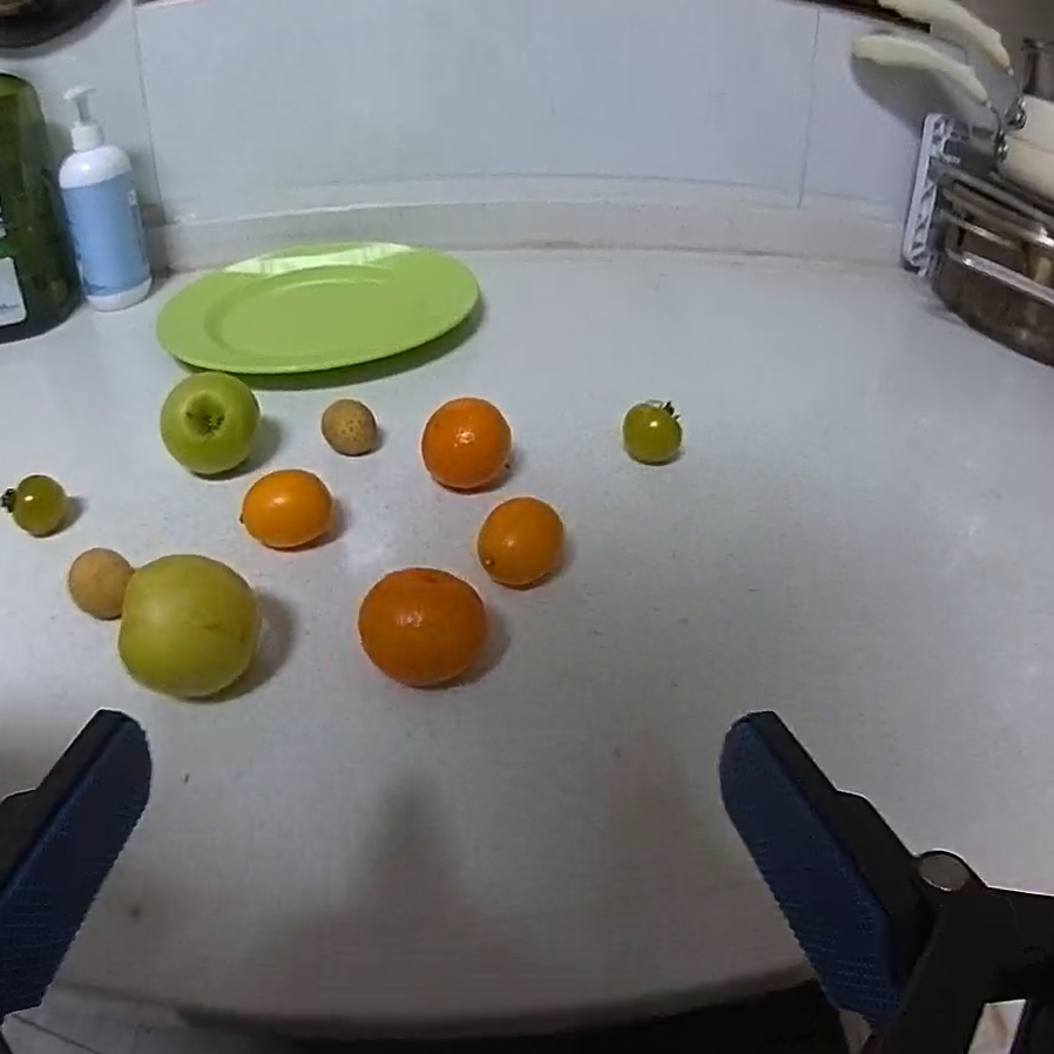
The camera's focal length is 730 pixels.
If something is placed just right of the orange at x=421, y=620 in the picture, is it on the side of the orange at x=421, y=620 that faces the green apple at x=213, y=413?
no
In image coordinates where y increases downward, which object has the smaller y value: the orange at x=421, y=620 or the green apple?
the green apple
With the camera turned upside down around its lens axis, which side of the green apple would the orange at x=421, y=620 be on, left or right?
left
